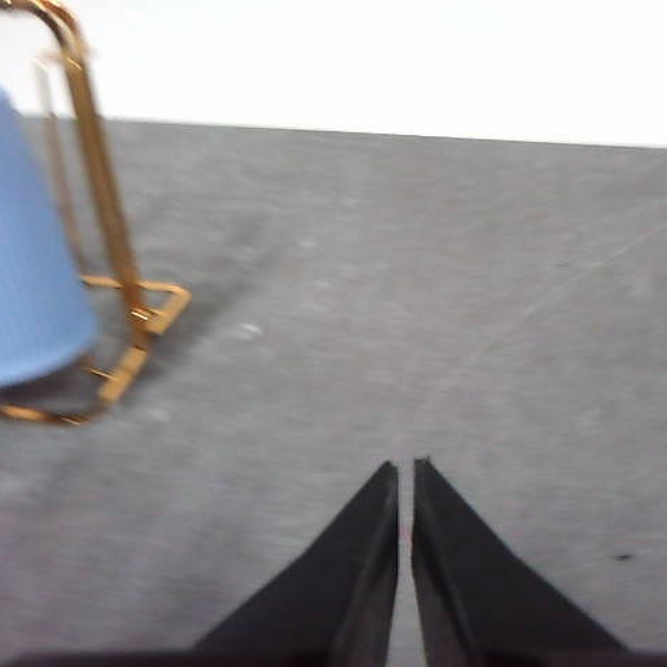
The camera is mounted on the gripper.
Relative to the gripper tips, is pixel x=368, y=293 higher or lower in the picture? higher
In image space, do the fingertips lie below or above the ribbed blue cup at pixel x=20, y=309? below
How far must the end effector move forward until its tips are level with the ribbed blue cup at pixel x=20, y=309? around 5.4 inches
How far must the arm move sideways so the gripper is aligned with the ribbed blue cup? 6.1 inches to the left
